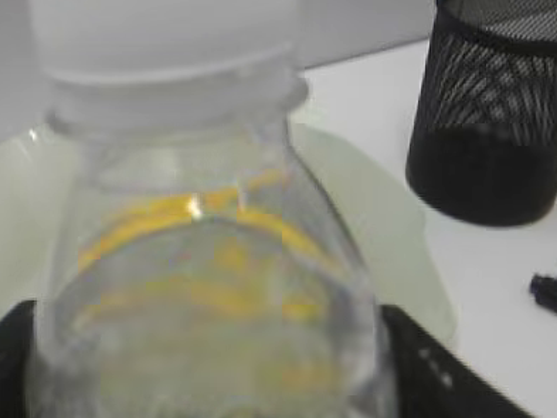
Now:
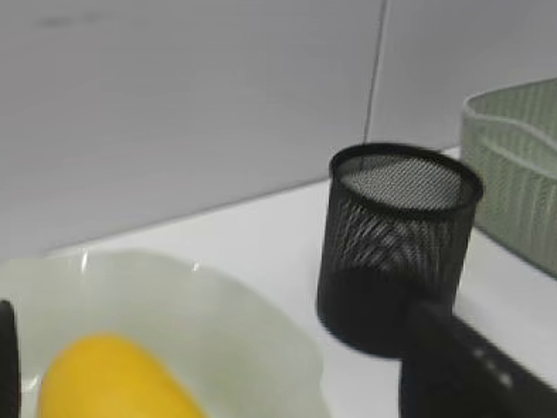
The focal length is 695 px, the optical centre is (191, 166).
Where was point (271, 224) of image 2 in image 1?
[355, 88]
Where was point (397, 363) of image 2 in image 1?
[503, 224]
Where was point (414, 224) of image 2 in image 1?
[537, 60]
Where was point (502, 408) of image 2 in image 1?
on the gripper
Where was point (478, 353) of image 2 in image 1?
on the gripper
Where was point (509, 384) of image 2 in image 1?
on the gripper
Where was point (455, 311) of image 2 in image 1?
out of view
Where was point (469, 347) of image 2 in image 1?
on the gripper
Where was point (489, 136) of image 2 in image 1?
out of view
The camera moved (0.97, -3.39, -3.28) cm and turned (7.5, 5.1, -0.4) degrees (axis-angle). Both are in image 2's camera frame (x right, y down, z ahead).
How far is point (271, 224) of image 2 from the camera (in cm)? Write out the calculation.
Same point in image 1: (355, 88)
Lens distortion: small
Corrected for the turn = (355, 88) rotated by (-7.5, -5.1, 0.4) degrees = (290, 181)
Parallax in y = 181 - 224 = -43 px
Pixels from centre = 181 - 166 = 15 px
Depth = (focal length · move down - pixels from centre · move ahead) / parallax = (695 · (-3.39) - 15 · (-3.28)) / (-43) = (-2356.05 - (-49.2)) / (-43) = -2306.85 / (-43) = 53.6 cm
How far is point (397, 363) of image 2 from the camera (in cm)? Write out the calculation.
Same point in image 1: (503, 224)
Lens distortion: small
Corrected for the turn = (503, 224) rotated by (-7.5, -5.1, 0.4) degrees = (436, 315)
Parallax in y = 315 - 363 = -48 px
Pixels from centre = 315 - 166 = 149 px
Depth = (focal length · move down - pixels from centre · move ahead) / parallax = (695 · (-3.39) - 149 · (-3.28)) / (-48) = (-2356.05 - (-488.72)) / (-48) = -1867.33 / (-48) = 38.9 cm
